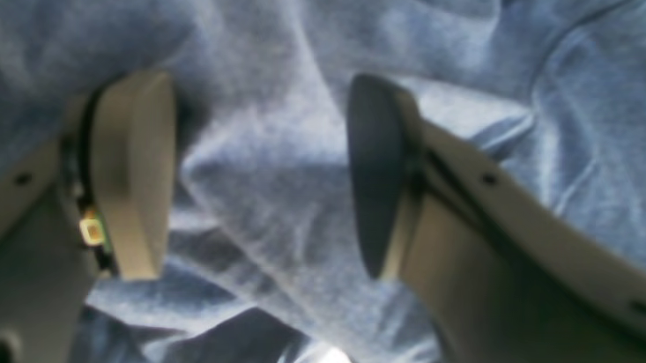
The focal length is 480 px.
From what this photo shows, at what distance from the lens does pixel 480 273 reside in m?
0.077

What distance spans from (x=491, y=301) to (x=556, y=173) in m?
0.182

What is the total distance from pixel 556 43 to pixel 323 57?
0.402 feet

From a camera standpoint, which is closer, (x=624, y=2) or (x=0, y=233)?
(x=0, y=233)

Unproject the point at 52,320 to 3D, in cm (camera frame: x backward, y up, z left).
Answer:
(-7.8, -2.3, 4.5)

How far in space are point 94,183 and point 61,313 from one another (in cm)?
2.3

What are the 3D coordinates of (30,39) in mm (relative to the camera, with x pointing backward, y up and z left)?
(-110, 36, 73)

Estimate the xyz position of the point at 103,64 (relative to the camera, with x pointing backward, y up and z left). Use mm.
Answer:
(-113, 29, 55)

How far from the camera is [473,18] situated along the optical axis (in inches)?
8.86

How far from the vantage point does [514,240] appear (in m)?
0.069

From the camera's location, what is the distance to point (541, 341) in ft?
0.220

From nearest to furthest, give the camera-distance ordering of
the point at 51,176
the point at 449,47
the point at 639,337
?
1. the point at 639,337
2. the point at 51,176
3. the point at 449,47

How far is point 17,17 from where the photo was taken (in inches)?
4.27

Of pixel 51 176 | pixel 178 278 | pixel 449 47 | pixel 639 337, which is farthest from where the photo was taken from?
pixel 449 47

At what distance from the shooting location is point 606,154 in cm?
24.5

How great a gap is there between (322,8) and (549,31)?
0.115 metres

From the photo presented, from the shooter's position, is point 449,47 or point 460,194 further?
point 449,47

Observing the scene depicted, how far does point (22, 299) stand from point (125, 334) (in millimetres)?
119

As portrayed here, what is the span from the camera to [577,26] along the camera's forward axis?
0.794 ft

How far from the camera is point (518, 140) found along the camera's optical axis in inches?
8.73

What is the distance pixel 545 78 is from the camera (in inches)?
9.61
